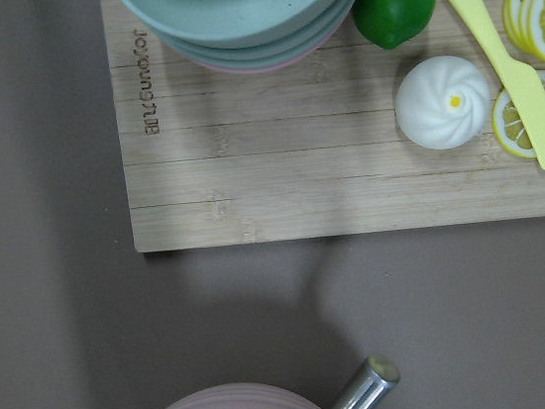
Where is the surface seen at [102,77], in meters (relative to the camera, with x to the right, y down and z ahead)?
(-0.123, -0.092, 0.333)

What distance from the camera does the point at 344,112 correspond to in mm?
319

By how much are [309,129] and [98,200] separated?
16.6 centimetres

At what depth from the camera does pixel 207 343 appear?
360mm

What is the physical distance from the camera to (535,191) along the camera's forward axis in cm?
32.7

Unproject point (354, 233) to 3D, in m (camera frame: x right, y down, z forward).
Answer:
(0.059, 0.021, 0.332)

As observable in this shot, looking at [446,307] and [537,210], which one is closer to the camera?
[537,210]

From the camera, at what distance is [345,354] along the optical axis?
0.360 metres

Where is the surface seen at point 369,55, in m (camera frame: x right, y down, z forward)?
(0.066, -0.102, 0.314)

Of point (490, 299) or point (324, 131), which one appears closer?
point (324, 131)

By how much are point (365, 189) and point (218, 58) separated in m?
0.147

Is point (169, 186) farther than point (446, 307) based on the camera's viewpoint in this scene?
No

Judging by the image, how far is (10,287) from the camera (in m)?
0.356

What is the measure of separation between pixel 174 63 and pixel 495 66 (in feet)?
0.716

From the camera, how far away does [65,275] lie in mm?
354

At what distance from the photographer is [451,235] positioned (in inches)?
13.63

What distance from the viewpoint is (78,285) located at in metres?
0.355

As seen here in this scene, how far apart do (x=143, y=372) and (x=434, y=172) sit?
0.271 metres

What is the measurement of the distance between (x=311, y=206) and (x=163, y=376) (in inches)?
7.13

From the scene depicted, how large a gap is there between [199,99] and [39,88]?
0.121m

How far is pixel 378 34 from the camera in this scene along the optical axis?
11.07 inches
